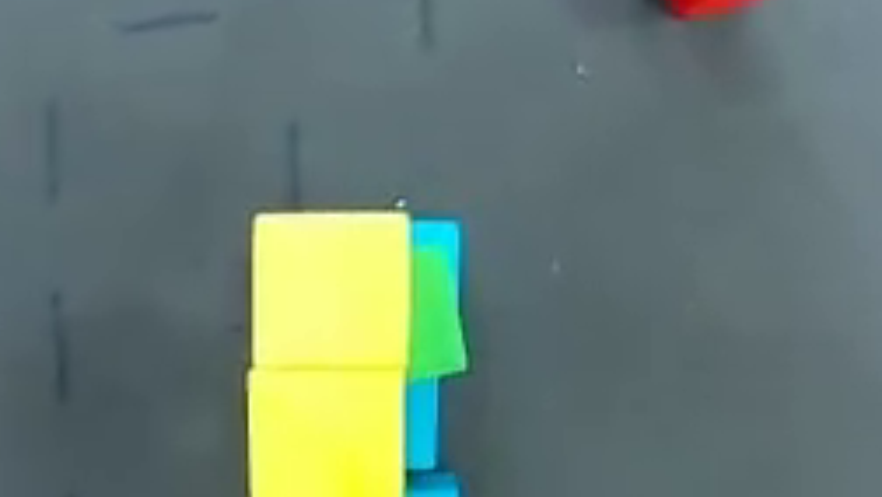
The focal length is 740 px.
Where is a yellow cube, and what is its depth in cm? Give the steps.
Pixel: (330, 274)
Edge pixels: (253, 290), (411, 290)
Size in pixels = 411 - 253 = 158 px
Physical size ≈ 3.1 cm
Depth = focal length × physical size / size in pixels = 740 × 3.1 / 158 = 14.5 cm
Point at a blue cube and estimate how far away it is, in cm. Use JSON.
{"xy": [432, 495], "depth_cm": 20.0}
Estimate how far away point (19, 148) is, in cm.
23.2
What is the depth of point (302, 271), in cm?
14.2
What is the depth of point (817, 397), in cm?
22.7
